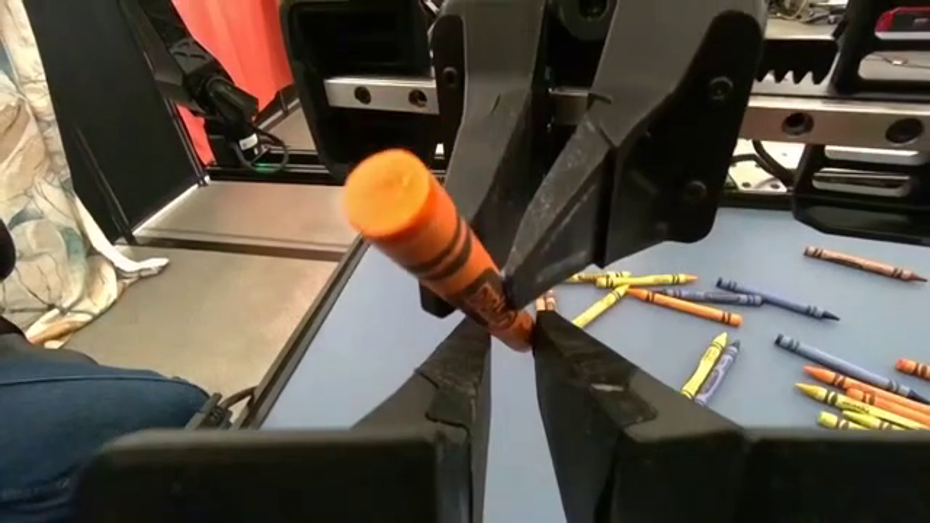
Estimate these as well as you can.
Sorting detections by x ascending, would the blue crayon at column 811, row 311 come after or before an object sitting exactly at the image centre? -> After
If a gripper meant to grasp the leftmost of the orange crayon at column 401, row 212 or the blue crayon at column 811, row 311 in the image slipped onto the other one, which did it end up grasping? -> The blue crayon
If this scene were split into depth-ordered layers for compositing, would the layer for the orange crayon at column 401, row 212 sit above the layer for the blue crayon at column 811, row 311? -> Yes
Is the sign of range_to(the yellow crayon at column 718, row 343) minus range_to(the orange crayon at column 401, row 212) positive or negative? -> Positive
A curtain drawn sideways across the camera's view hides the yellow crayon at column 718, row 343 sooner than the orange crayon at column 401, row 212. Was it drawn from the right or left? -> Right
To push the yellow crayon at column 718, row 343 away from the gripper, which side of it should your hand go on, right or left, as seen from the camera? -> Left
